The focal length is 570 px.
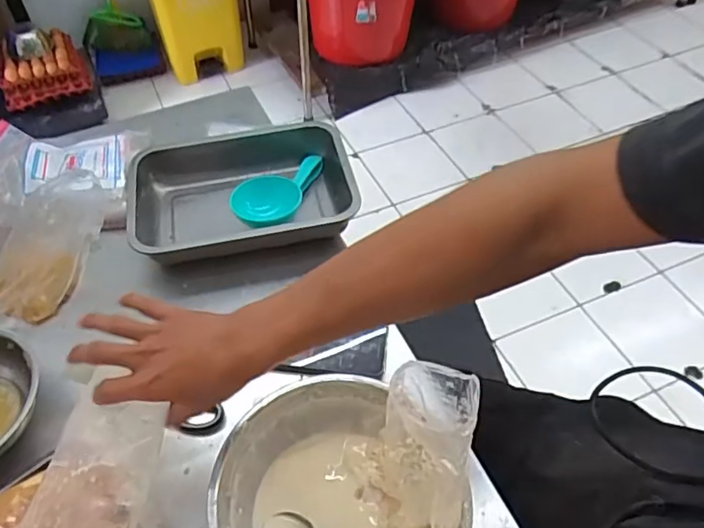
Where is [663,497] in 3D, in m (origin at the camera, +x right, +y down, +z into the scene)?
(0.238, 0.179, 0.456)

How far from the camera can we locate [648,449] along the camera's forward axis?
51.2 centimetres

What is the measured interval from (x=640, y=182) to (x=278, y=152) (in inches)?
25.07

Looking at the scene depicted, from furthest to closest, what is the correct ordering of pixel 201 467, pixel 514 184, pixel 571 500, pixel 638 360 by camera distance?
pixel 638 360, pixel 201 467, pixel 571 500, pixel 514 184

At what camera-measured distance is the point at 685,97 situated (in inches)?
91.07

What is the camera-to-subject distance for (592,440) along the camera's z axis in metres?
0.56

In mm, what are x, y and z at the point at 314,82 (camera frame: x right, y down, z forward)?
(-142, -683, 2161)

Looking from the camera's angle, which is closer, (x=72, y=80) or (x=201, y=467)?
(x=201, y=467)

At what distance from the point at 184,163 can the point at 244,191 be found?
0.14 meters

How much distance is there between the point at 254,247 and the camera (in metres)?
0.77

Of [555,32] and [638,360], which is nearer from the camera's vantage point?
[638,360]

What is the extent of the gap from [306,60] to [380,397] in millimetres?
1787

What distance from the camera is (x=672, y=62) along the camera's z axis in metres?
2.38

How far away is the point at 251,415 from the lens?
57.2 cm

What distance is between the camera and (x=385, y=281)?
0.40 metres

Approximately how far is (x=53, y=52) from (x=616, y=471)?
2291mm

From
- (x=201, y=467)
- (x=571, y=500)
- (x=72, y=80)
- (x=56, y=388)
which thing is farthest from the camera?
(x=72, y=80)

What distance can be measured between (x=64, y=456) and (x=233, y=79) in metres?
2.13

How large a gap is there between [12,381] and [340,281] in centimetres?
47.8

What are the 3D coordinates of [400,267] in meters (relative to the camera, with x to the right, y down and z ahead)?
(0.033, 0.002, 0.398)

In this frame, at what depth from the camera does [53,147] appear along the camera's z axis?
84.4 centimetres

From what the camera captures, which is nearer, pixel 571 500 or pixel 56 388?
pixel 571 500

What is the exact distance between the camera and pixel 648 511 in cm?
45.2
